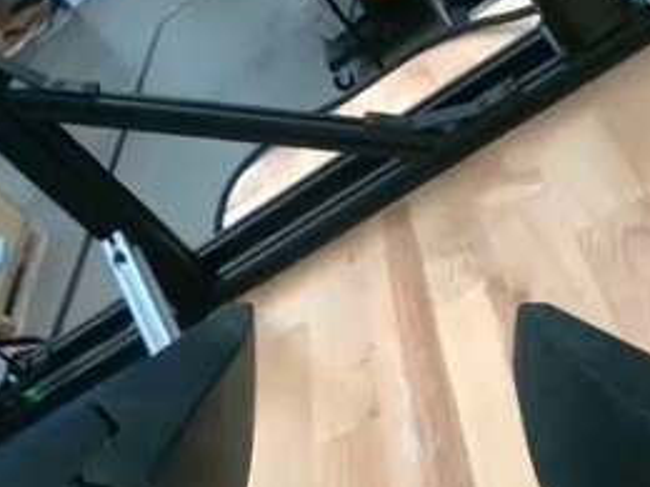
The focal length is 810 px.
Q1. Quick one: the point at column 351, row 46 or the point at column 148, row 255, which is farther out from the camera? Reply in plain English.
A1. The more distant is the point at column 351, row 46.

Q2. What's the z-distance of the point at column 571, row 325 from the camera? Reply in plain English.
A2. 10 cm from the camera.

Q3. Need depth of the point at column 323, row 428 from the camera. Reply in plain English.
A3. Roughly 49 cm from the viewpoint.

